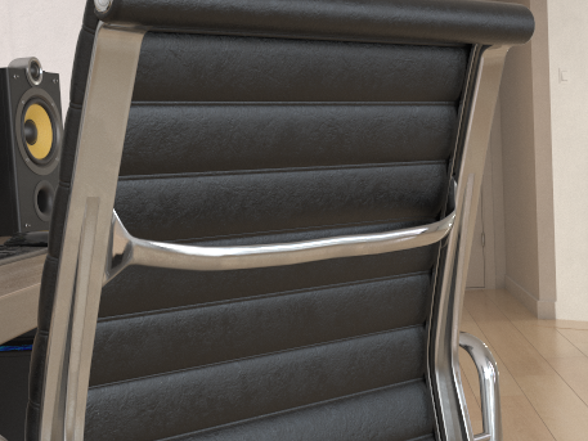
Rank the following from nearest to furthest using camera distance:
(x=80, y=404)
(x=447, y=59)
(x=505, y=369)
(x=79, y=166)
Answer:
(x=79, y=166), (x=80, y=404), (x=447, y=59), (x=505, y=369)

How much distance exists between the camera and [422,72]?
3.44 ft

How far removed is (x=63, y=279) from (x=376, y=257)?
1.14 ft

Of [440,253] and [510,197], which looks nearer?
[440,253]

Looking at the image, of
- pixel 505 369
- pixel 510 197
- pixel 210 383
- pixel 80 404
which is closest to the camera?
pixel 80 404

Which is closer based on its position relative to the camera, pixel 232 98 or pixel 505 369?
pixel 232 98

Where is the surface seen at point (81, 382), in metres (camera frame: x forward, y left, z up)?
(0.88, 0.16, -0.13)

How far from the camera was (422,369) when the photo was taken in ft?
3.85

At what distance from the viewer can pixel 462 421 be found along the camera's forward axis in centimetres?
116

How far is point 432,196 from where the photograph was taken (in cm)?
112

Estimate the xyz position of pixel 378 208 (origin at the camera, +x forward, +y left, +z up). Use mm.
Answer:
(1071, -80, 11)

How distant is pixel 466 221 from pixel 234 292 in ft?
0.91

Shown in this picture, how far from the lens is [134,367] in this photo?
3.06ft

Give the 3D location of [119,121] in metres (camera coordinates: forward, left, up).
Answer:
(0.83, 0.13, 0.07)

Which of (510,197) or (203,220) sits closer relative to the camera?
(203,220)

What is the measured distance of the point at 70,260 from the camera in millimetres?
845

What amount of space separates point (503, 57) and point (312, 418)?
1.28ft

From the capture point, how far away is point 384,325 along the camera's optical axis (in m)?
1.13

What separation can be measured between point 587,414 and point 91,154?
316cm

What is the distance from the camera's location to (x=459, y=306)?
1.17 metres

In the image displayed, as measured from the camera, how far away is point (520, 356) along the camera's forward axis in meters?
4.88

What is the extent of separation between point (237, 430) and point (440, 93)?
37 centimetres

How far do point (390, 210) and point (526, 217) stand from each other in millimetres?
5465
